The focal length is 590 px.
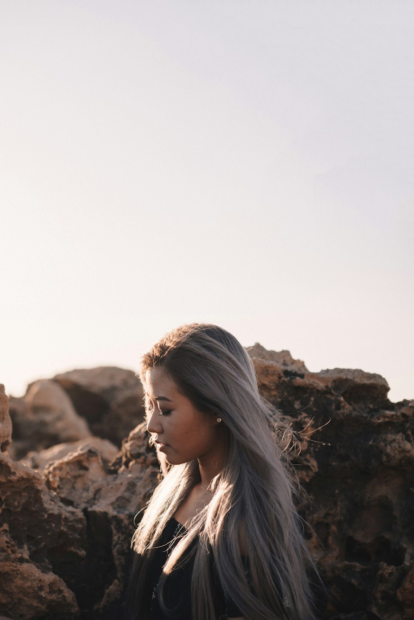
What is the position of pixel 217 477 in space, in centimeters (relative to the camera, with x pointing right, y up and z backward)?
(5, -78, -273)

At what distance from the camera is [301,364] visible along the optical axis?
3473 millimetres

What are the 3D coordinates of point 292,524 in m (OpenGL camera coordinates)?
(0.38, -0.96, -2.61)

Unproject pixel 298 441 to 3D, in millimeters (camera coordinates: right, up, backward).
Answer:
(501, -717, -3199)

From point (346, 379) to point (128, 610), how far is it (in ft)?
5.45

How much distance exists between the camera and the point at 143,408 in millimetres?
9945

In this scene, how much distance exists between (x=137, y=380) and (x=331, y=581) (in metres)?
7.71

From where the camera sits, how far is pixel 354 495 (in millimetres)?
3154

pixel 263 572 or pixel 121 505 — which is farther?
pixel 121 505

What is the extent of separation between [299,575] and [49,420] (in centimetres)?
777

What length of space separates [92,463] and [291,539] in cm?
171

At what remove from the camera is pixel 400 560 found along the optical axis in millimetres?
2910

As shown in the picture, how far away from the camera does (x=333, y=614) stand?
3.01 meters

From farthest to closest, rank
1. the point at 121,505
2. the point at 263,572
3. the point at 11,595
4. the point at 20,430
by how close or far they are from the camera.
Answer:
the point at 20,430, the point at 121,505, the point at 11,595, the point at 263,572

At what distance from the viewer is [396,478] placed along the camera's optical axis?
10.3 feet

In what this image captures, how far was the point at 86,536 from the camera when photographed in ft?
10.7

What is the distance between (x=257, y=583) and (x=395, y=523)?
41.3 inches

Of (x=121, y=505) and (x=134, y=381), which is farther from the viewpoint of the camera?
(x=134, y=381)

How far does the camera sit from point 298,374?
3.36 meters

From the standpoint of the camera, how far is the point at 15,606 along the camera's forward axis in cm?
294

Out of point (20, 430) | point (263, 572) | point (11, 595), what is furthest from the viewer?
point (20, 430)

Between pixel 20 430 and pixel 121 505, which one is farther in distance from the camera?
pixel 20 430

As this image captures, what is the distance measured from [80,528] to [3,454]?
0.62m
